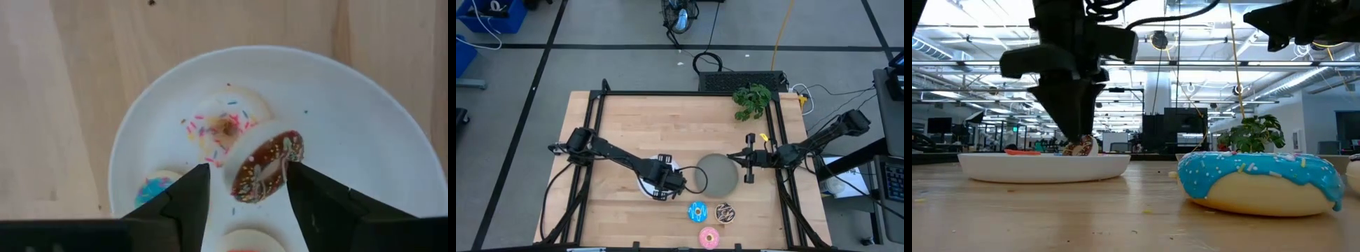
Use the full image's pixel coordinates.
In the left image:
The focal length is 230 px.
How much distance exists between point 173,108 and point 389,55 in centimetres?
12.5

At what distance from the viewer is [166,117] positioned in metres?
0.15

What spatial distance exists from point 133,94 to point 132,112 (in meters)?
0.02

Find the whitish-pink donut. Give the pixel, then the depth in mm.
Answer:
[222, 127], 128 mm

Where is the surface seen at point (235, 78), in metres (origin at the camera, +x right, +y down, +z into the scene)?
(0.005, -0.027, 0.126)

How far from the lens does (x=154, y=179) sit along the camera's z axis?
14.9 centimetres

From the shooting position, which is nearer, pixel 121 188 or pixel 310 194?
pixel 310 194

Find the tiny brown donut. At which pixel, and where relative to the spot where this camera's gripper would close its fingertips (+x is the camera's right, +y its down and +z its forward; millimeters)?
(267, 167), offset (10, 0, 0)

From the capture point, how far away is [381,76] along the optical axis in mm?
122

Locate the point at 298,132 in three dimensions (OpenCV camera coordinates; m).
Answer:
(0.041, 0.003, 0.129)

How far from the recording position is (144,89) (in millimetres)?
157

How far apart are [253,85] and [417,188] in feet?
0.33

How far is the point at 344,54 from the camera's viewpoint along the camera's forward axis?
12.3 cm

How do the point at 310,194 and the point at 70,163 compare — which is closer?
the point at 310,194

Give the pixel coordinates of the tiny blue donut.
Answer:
[155,188]

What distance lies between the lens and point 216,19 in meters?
0.14

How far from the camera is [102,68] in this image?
16.1 centimetres

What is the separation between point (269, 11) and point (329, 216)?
0.11 metres

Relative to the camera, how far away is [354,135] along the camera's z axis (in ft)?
0.40

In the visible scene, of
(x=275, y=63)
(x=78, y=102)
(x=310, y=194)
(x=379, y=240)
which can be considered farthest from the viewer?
(x=78, y=102)
